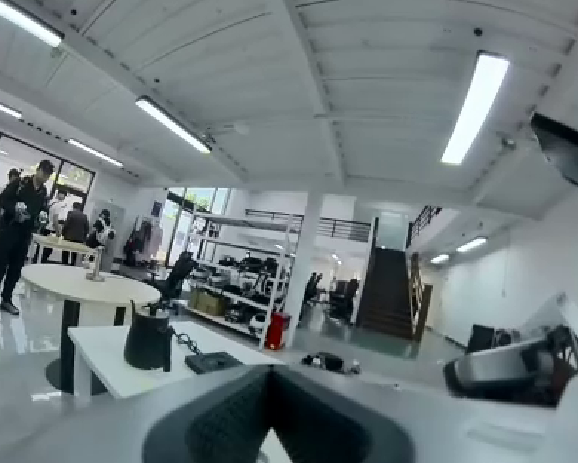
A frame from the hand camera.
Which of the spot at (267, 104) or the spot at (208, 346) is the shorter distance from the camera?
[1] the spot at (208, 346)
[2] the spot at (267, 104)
[1]
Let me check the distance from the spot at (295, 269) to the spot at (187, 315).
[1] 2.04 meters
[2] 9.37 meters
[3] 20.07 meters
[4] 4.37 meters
[1]
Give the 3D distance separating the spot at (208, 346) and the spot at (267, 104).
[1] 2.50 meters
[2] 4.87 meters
[1]
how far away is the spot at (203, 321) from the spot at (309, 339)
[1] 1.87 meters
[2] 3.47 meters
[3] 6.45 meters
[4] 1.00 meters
[1]
